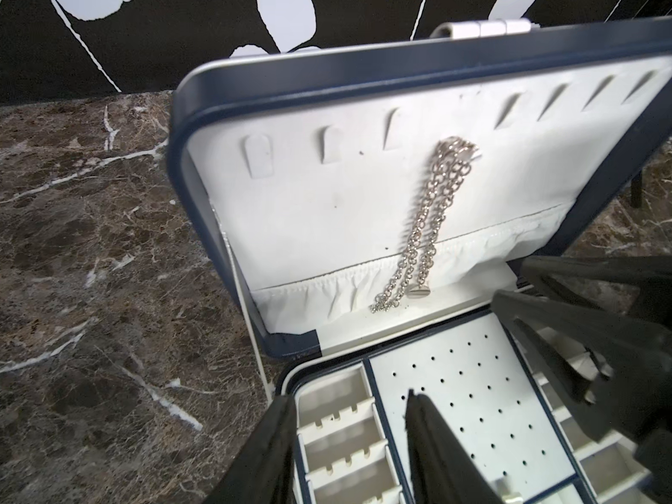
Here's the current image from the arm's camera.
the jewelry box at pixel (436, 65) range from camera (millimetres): 92
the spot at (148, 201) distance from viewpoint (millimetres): 321
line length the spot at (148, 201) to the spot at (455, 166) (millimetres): 321
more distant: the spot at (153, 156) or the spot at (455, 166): spot at (153, 156)
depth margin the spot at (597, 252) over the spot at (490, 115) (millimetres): 207
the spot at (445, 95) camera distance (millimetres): 105
